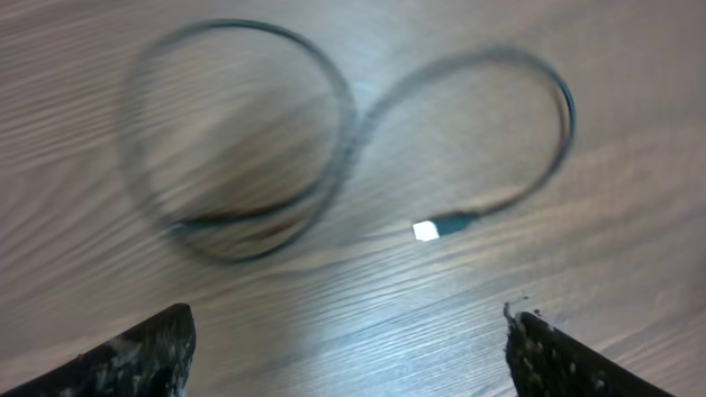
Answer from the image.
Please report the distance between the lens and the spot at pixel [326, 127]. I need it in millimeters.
257 millimetres
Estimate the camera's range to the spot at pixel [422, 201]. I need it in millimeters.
273 millimetres
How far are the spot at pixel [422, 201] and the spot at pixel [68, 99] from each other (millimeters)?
251 millimetres
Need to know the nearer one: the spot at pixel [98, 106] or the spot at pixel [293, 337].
The spot at pixel [98, 106]
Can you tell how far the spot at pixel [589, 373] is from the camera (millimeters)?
64 millimetres
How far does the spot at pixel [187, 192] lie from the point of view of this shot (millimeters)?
257 millimetres
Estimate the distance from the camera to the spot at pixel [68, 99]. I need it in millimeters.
240 millimetres
